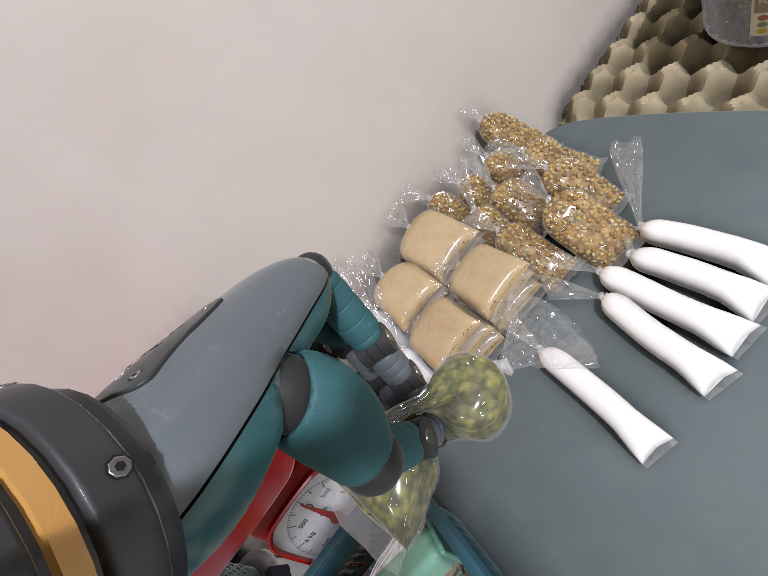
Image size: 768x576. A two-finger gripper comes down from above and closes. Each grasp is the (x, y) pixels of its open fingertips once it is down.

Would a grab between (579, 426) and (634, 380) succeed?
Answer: Yes

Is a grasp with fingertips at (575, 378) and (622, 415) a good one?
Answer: No

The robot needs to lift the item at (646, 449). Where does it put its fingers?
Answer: [[578, 413], [618, 379]]

